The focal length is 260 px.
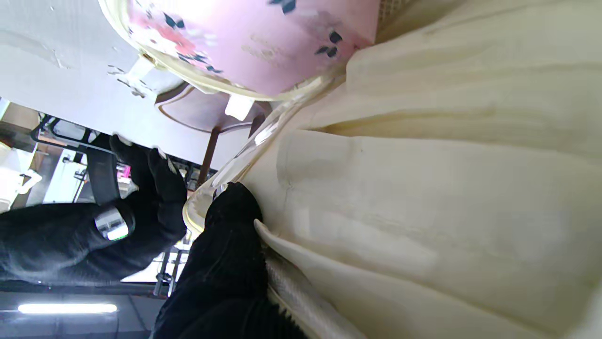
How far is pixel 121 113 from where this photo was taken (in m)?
0.516

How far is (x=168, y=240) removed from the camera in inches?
8.13

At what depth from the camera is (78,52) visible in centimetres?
33.1

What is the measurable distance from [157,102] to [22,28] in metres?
0.169

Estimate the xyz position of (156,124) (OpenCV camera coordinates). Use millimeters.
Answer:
(-290, -119, 542)

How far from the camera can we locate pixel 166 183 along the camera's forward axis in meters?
0.224

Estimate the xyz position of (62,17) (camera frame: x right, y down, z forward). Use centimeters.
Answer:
(-24.8, -17.5, 27.0)

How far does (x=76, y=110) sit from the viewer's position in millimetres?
546

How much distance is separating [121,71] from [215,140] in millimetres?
184

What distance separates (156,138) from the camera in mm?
635

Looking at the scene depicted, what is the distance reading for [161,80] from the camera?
1.209 feet

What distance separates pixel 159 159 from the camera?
232 millimetres

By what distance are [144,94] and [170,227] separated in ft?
1.032

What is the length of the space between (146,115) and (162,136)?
0.119 meters

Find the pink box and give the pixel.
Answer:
(264, 42)

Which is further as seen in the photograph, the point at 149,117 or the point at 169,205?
the point at 149,117
